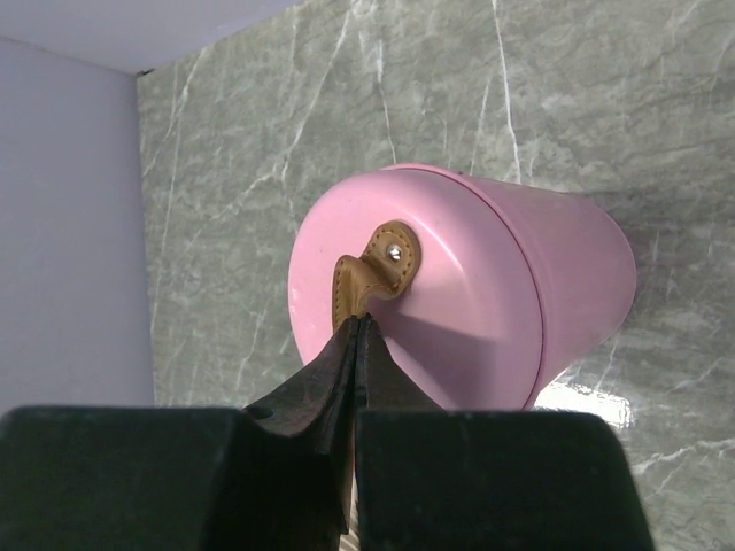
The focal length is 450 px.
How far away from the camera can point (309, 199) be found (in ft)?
1.394

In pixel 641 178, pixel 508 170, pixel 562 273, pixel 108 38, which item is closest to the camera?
pixel 562 273

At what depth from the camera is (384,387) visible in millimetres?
89

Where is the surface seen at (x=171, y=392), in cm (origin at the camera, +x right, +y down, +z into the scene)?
(-29.5, 17.1, 64.7)

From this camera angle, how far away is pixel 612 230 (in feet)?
0.791

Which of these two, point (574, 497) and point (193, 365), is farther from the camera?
point (193, 365)

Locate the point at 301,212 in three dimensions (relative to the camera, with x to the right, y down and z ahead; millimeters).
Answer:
(-72, -58, 434)

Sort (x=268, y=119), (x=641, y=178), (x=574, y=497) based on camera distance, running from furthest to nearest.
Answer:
(x=268, y=119) > (x=641, y=178) > (x=574, y=497)

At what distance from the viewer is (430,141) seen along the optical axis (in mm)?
337

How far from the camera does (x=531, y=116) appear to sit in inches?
11.31

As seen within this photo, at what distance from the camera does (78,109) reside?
23.98 inches

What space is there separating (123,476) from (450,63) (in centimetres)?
33.9

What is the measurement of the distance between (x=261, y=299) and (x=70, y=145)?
37.1 centimetres

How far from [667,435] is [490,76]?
24.6 centimetres

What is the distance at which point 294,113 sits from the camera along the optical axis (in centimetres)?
42.9

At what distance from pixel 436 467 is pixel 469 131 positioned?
31.2 centimetres

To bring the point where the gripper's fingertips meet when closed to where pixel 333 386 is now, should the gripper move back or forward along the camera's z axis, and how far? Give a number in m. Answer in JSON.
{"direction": "back", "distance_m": 0.060}

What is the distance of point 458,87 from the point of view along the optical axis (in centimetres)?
31.7

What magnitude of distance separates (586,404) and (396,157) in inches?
8.73

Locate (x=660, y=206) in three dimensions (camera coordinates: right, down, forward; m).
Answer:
(0.157, -0.037, 0.246)

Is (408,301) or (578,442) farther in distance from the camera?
(408,301)

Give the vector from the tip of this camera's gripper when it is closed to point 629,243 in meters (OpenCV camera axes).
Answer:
(0.151, -0.035, 0.108)

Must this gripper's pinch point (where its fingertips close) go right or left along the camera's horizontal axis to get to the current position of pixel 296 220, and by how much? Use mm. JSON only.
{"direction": "left", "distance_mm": 72}

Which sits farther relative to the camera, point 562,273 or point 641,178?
point 641,178

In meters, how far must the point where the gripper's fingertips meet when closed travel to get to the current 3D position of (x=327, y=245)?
0.033

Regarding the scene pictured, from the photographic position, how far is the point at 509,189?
0.177m

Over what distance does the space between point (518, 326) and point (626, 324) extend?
16.8cm
